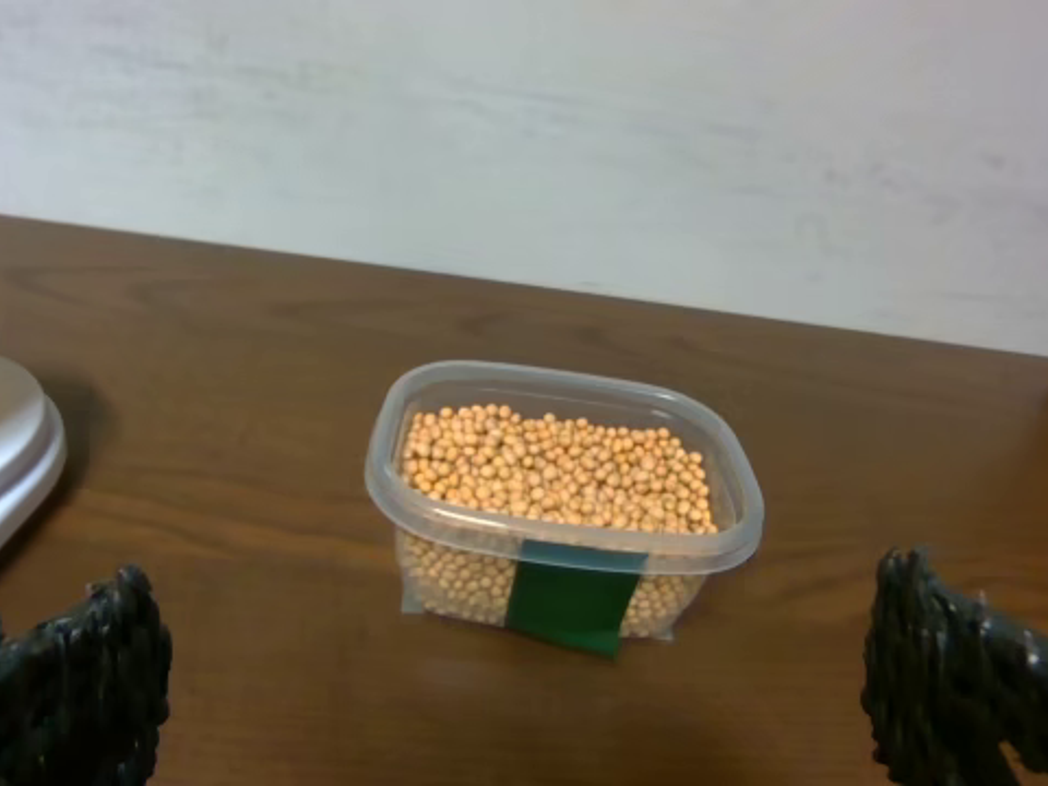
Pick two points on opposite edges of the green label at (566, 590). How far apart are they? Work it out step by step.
Physical span: about 4.5 cm
Endpoints: (516, 578), (626, 606)
Span in pixels = sqrt((626 - 516)^2 + (606 - 578)^2) = 114 px
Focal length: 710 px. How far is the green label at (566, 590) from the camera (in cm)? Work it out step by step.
Distance = focal length * physical span / span in pixels = 710 * 4.5 / 114 = 28.0 cm
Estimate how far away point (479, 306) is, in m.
0.572
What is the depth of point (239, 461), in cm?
37.4
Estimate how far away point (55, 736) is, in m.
0.076
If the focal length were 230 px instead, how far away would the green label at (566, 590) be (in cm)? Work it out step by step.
Distance = focal length * physical span / span in pixels = 230 * 4.5 / 114 = 9.1 cm
